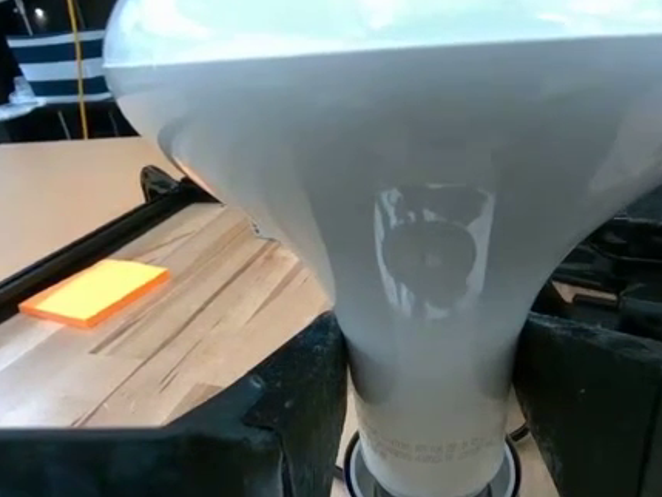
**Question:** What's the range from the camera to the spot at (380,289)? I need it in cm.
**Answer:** 7.9 centimeters

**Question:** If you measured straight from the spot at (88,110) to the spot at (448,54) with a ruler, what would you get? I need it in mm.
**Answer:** 2451 millimeters

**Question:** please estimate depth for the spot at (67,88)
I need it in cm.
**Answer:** 218.4 centimeters

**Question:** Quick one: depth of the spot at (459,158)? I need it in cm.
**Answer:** 5.9 centimeters

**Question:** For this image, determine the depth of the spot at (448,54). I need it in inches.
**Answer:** 2.0 inches

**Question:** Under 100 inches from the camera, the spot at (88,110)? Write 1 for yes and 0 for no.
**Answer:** 1

